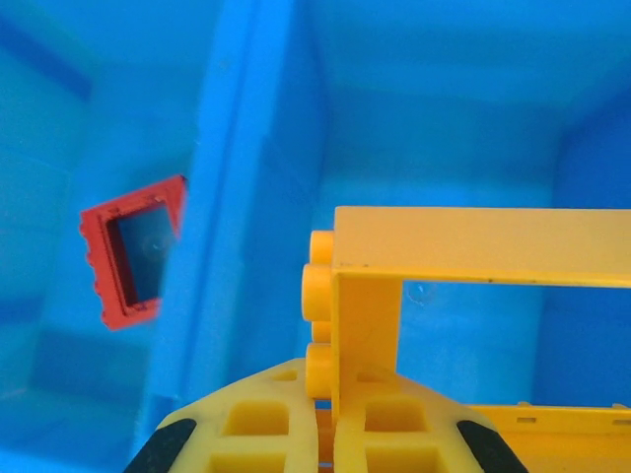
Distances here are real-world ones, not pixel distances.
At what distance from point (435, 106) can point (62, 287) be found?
23.9 cm

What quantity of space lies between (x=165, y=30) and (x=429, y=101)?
0.143 meters

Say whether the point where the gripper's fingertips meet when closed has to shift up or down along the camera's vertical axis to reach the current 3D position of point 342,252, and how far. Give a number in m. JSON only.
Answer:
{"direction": "up", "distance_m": 0.032}

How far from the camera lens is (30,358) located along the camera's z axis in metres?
0.223

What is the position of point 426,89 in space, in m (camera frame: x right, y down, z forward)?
(0.055, -0.076, 0.199)

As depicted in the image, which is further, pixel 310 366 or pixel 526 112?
pixel 526 112

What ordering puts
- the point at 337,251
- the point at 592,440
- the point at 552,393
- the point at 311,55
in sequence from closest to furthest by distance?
the point at 337,251 → the point at 592,440 → the point at 311,55 → the point at 552,393

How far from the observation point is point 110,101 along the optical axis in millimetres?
237

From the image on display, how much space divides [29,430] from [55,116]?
0.165m

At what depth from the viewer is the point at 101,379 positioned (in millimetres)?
220

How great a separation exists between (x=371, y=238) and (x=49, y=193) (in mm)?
225

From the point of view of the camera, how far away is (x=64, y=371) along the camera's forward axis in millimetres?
223

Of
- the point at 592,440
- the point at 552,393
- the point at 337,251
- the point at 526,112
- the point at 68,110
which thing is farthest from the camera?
the point at 68,110

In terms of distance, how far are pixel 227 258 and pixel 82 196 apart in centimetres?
17.4

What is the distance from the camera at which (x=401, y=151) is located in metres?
0.215

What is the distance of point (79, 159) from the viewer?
9.18 inches

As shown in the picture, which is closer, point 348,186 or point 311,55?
point 311,55

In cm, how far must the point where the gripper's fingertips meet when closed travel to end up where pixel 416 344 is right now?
12.3

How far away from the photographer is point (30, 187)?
0.680 feet

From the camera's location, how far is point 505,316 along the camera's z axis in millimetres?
200

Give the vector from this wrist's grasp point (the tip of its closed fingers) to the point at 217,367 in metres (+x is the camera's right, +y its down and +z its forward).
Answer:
(-0.030, 0.001, 0.013)

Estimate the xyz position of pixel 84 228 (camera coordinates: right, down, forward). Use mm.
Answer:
(-123, -5, 199)

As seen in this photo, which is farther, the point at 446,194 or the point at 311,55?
the point at 446,194

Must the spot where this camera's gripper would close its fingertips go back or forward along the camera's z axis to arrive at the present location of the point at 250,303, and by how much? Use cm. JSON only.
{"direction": "forward", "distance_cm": 2.8}

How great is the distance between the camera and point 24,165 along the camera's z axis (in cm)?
20.3

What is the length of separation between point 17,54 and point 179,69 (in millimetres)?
77

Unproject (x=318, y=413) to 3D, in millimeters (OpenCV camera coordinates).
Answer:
(0, 31, 68)
